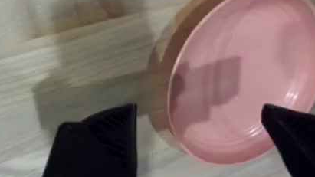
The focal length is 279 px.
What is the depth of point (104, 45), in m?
0.23
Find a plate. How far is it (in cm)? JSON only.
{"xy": [248, 68], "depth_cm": 28.2}
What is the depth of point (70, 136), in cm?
13.6
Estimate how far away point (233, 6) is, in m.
0.24
